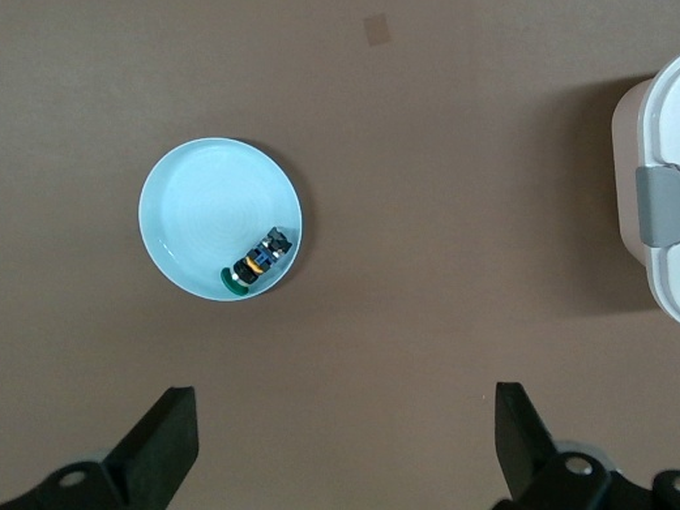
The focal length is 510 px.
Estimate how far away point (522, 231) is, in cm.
55.6
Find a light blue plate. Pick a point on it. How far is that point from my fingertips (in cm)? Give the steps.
Where the fingertips would meet: at (349, 393), depth ≈ 16.4 cm
Light blue plate: at (213, 197), depth ≈ 57.1 cm
Forward = object depth − fingertip depth = 57.1 − 16.4 = 40.7 cm
Right of the fingertips ≈ -17.9 cm
Down from the fingertips ≈ -6.8 cm
Total distance = √(forward² + right² + down²) = √(40.7² + (-17.9)² + (-6.8)²) = 45.0 cm
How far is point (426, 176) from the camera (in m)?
0.553
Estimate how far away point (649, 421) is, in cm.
58.5
